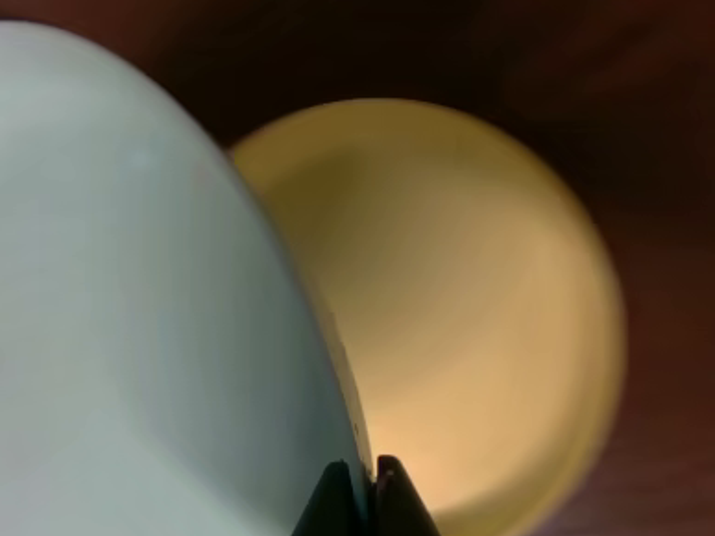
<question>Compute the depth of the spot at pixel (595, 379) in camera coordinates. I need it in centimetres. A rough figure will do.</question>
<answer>23 centimetres</answer>
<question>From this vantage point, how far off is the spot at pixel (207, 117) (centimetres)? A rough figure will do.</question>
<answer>28 centimetres</answer>
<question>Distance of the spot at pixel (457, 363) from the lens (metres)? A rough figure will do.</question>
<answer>0.24 metres</answer>
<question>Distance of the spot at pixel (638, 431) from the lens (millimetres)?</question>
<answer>230 millimetres</answer>
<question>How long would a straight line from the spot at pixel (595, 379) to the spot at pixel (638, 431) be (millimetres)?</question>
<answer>26 millimetres</answer>
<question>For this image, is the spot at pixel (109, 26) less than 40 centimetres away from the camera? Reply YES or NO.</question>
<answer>YES</answer>
